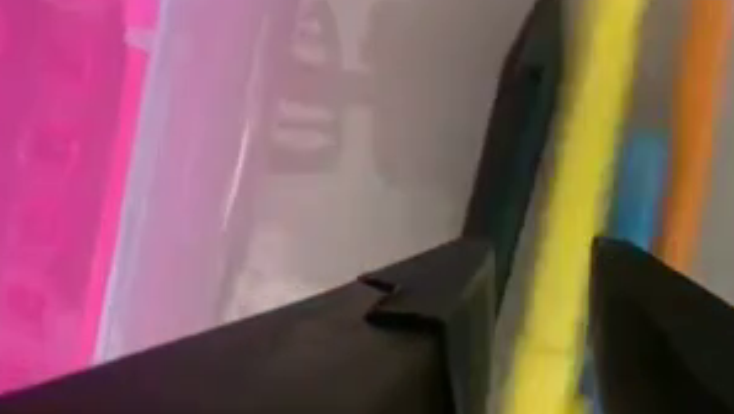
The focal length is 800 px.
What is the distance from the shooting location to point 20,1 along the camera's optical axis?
0.142 m

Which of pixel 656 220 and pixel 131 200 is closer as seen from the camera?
pixel 656 220

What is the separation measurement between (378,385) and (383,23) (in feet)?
0.287

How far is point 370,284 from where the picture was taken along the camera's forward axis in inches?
3.55

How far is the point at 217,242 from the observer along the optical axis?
0.499 ft

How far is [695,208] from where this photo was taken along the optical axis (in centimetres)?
12.9

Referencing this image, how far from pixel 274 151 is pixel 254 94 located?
0.035 ft

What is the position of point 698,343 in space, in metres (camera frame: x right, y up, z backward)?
(0.031, -0.013, -0.073)

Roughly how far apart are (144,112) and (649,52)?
89mm

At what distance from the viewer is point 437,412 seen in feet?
0.242

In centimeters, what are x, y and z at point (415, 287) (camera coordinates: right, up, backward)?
(0.6, -0.9, -8.9)

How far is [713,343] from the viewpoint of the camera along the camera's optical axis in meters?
0.073

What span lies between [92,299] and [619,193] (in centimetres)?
10.1

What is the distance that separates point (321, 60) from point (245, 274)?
0.143 ft

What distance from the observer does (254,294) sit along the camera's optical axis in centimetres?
15.5

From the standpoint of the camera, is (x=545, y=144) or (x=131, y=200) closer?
(x=545, y=144)

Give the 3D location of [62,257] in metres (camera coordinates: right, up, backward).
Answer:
(-0.057, -0.009, -0.158)

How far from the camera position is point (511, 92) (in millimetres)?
128

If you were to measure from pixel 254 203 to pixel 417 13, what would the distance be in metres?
0.046

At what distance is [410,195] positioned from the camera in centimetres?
14.4
